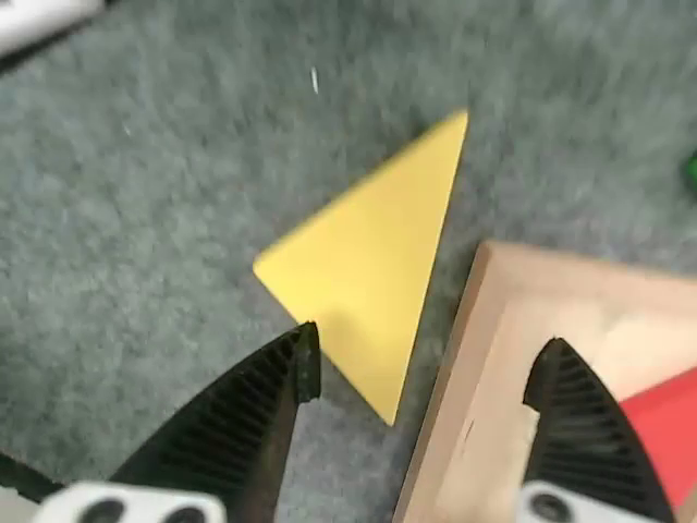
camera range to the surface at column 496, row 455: 7 in
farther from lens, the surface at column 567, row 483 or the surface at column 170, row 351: The surface at column 170, row 351
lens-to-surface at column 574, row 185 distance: 6 in
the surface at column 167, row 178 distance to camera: 5 in
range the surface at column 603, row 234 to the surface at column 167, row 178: 5 in
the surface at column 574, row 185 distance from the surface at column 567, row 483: 4 in
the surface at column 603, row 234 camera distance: 6 in
